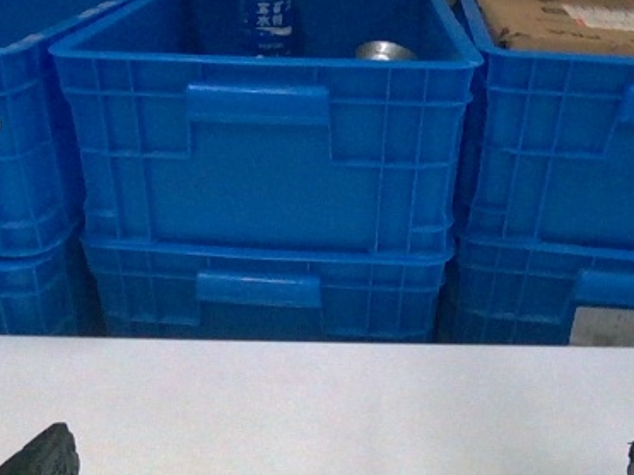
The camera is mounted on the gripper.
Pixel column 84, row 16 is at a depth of 60.1 centimetres.
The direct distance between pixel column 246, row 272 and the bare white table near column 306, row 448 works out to 18.2 centimetres.
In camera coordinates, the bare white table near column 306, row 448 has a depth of 45.3 centimetres.
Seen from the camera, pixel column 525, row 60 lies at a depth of 53.4 centimetres.
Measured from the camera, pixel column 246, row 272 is 58.7 centimetres away.
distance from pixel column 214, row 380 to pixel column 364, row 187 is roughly 18.9 centimetres
